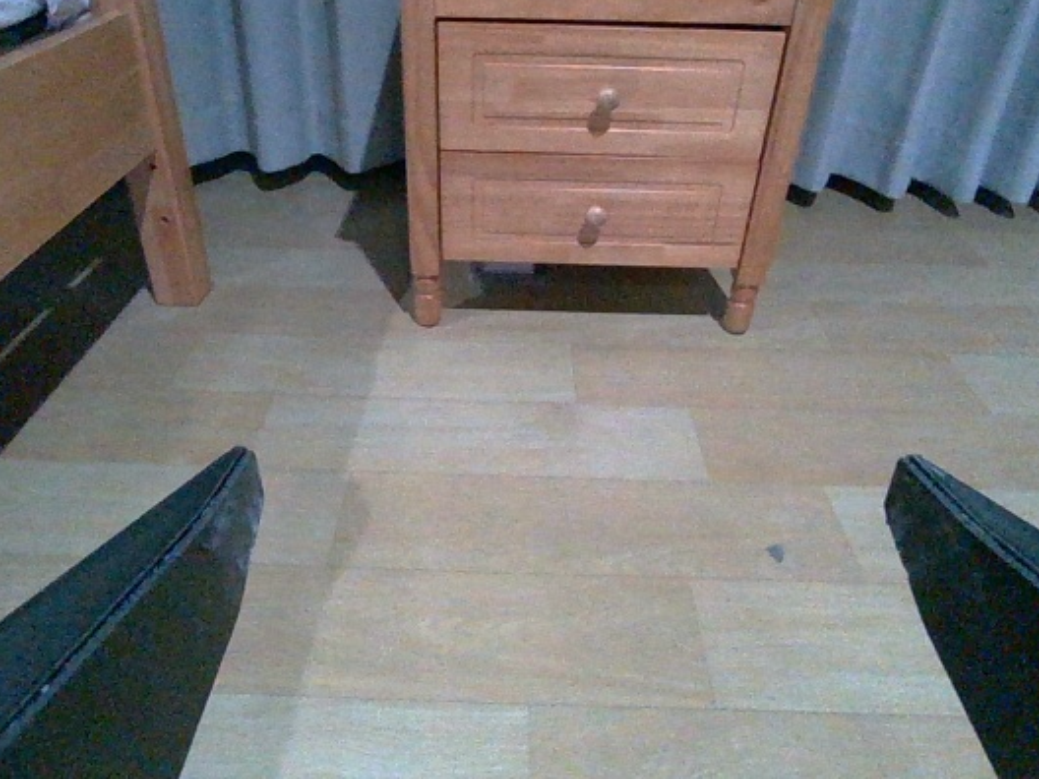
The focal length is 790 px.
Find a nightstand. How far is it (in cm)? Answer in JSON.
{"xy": [609, 52], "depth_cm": 80.7}
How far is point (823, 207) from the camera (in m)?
1.394
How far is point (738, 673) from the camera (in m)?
0.623
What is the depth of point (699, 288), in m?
1.144
